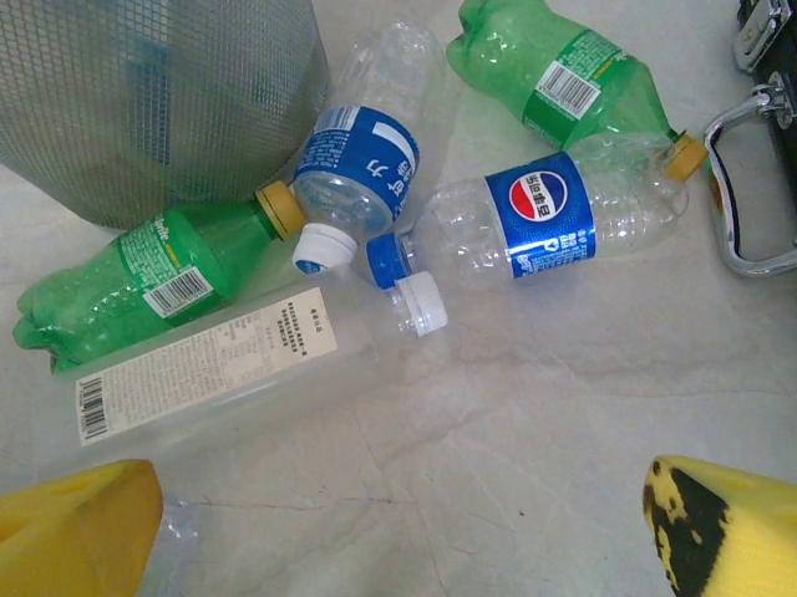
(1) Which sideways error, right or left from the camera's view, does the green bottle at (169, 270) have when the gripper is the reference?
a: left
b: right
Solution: a
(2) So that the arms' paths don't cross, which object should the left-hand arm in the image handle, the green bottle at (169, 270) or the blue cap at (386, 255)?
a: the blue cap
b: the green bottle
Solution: b
